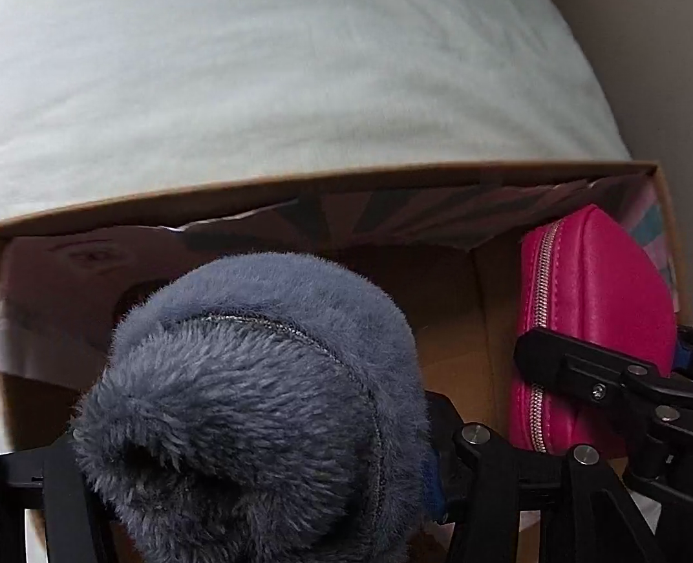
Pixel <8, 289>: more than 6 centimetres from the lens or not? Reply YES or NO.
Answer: YES
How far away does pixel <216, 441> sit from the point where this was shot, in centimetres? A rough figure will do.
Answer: Around 6 centimetres
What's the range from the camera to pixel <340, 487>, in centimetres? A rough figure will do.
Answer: Around 6 centimetres
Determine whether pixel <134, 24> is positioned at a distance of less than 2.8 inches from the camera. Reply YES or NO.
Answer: NO
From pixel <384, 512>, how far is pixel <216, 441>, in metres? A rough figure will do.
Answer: Around 0.04 metres
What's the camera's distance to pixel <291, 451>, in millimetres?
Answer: Around 62 millimetres
